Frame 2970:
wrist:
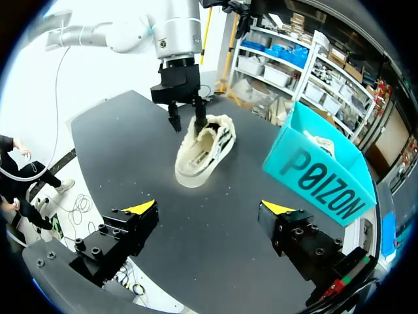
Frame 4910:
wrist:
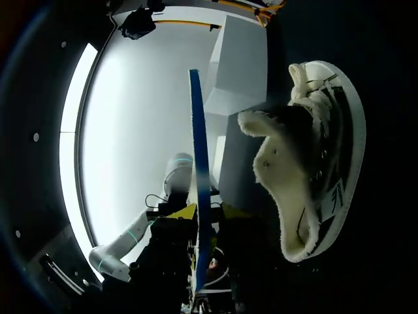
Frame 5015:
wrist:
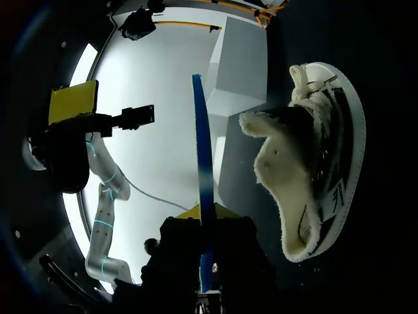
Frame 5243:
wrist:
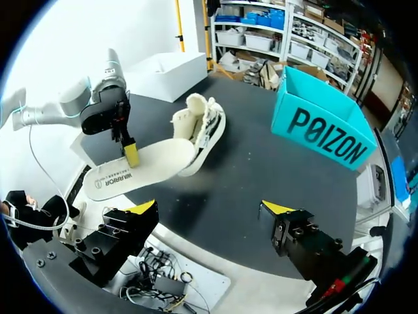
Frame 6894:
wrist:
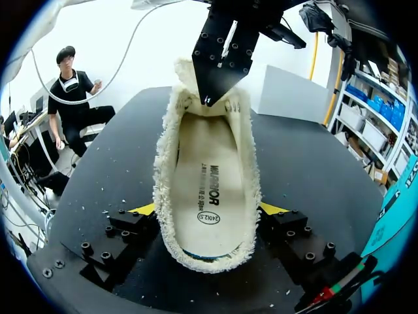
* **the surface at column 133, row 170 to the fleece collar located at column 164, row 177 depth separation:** 66 mm
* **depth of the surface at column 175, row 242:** 74 mm
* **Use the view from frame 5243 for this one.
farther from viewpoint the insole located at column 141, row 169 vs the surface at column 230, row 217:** The surface at column 230, row 217
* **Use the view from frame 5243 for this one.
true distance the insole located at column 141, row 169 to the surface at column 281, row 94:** 408 mm
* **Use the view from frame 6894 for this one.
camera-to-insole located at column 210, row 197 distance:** 116 mm
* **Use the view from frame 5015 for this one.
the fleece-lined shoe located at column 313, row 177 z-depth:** 76 mm
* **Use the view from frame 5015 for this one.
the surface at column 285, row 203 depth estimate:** 145 mm
